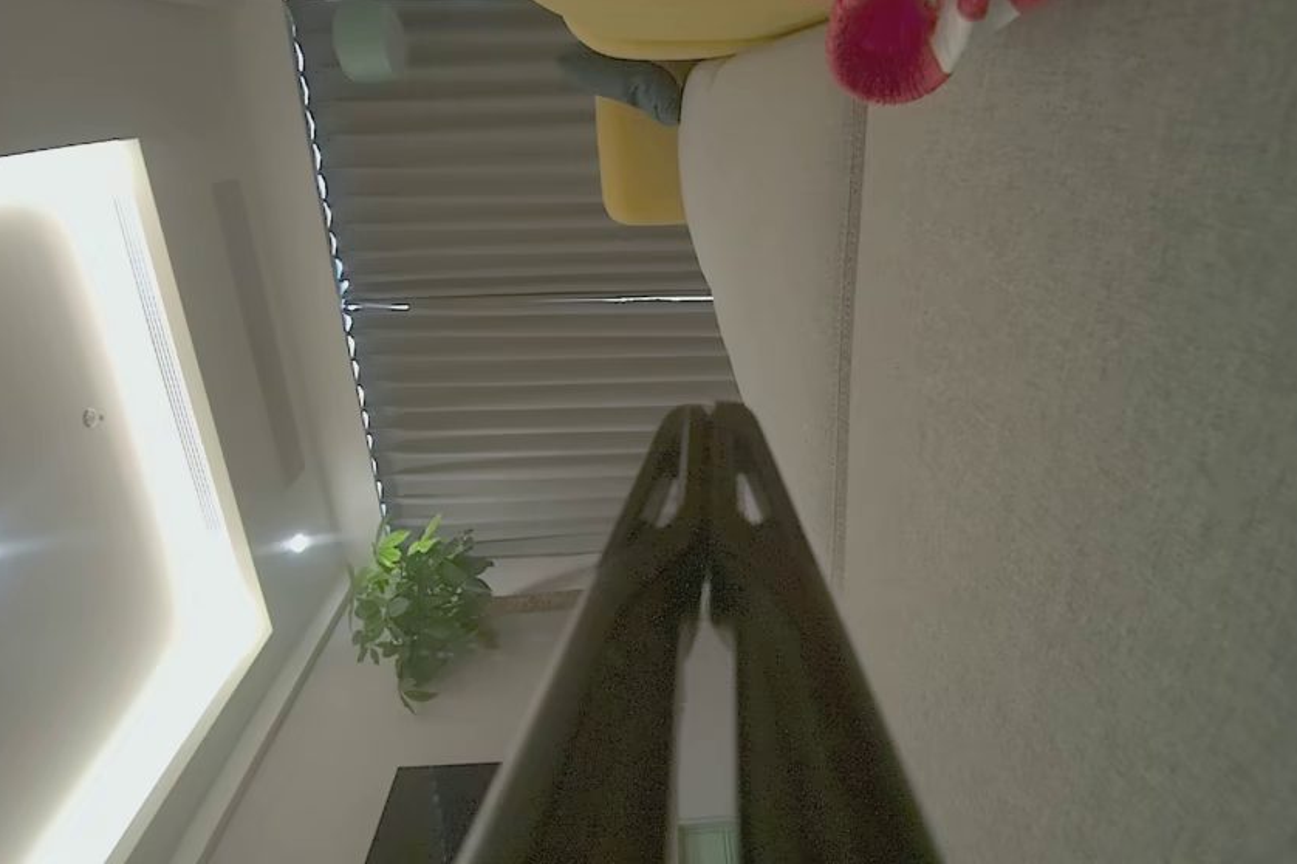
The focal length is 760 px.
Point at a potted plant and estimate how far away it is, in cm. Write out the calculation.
Position in the image: (423, 595)
Edges: (360, 658), (478, 556)
Size in the image = sqrt((478 - 360)**2 + (658 - 556)**2) = 156 px
True size ~ 71.5 cm
Depth = focal length * true size / size in the image = 760 * 71.5 / 156 = 348.3 cm
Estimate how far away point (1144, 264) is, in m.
0.168
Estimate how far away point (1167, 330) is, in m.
0.161
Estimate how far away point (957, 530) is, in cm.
26.9
